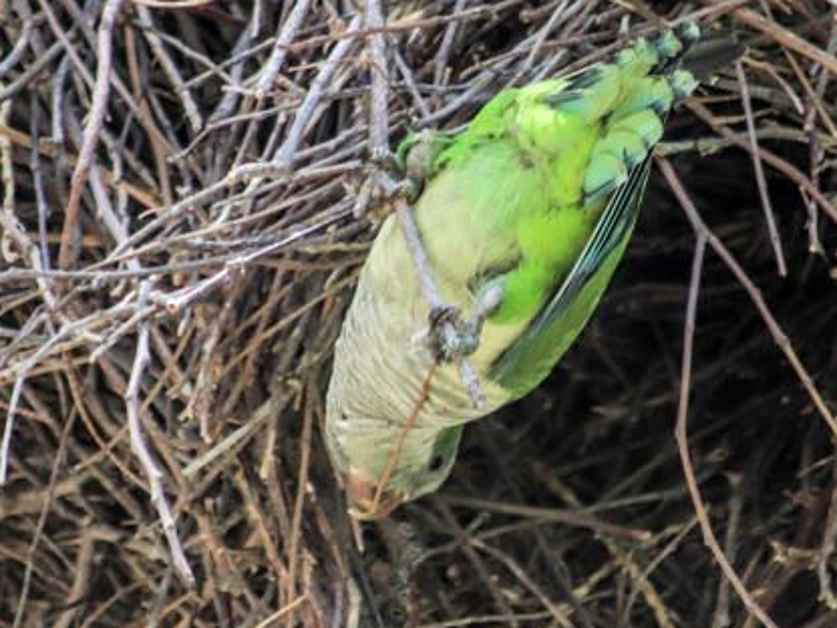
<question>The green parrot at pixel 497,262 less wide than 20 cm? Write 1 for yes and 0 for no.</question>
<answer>1</answer>
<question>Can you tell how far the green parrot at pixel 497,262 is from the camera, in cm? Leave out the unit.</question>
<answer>121</answer>
